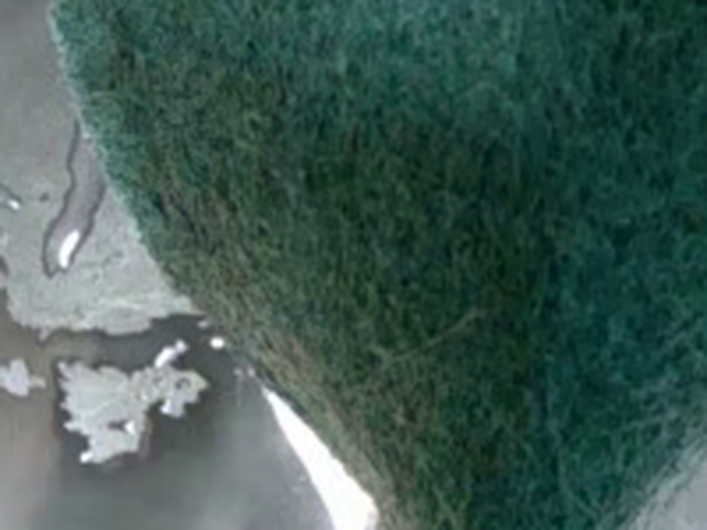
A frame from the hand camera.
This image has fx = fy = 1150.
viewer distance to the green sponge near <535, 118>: 7 cm
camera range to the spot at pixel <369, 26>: 7 cm
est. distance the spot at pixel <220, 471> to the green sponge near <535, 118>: 22 cm
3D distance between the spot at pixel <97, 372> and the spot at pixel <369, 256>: 21 cm
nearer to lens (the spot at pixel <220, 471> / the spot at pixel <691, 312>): the spot at pixel <691, 312>
